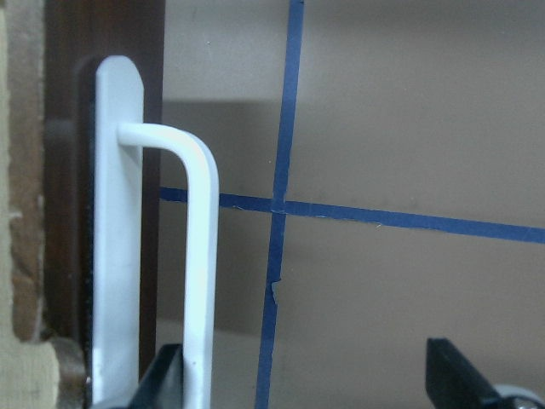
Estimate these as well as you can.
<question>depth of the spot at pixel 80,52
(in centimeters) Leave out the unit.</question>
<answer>12.4</answer>
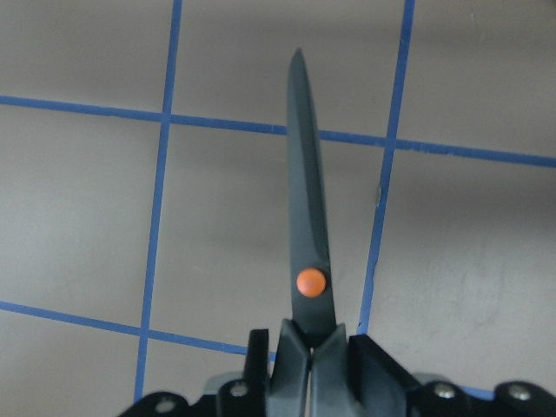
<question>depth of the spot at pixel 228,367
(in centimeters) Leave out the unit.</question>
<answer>44.7</answer>
